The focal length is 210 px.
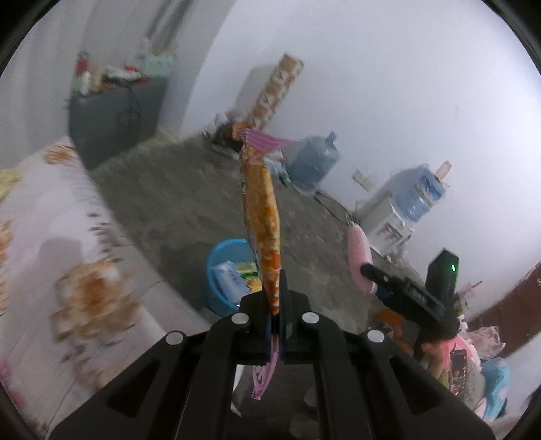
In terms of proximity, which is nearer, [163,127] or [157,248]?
[157,248]

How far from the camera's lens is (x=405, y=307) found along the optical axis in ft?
0.791

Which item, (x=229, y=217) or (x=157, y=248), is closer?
(x=157, y=248)

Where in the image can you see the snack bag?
(262, 216)

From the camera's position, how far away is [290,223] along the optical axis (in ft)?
4.016

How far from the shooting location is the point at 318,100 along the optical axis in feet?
4.130

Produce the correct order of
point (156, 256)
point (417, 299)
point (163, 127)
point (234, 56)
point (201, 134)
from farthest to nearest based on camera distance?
1. point (201, 134)
2. point (163, 127)
3. point (234, 56)
4. point (156, 256)
5. point (417, 299)

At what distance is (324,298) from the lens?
99.4 cm

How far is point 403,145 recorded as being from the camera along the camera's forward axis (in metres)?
1.214

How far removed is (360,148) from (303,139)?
0.434m

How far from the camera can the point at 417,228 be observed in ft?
4.802

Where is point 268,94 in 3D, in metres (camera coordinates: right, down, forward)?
(-0.013, -0.892, 1.194)

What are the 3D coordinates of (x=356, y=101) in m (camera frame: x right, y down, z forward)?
(0.600, -0.883, 1.169)

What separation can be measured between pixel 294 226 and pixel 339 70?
44.61 inches

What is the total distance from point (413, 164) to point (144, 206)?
5.753 ft

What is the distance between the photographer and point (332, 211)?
1.557 metres

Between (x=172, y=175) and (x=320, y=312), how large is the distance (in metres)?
1.036

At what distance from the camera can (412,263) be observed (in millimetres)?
1669
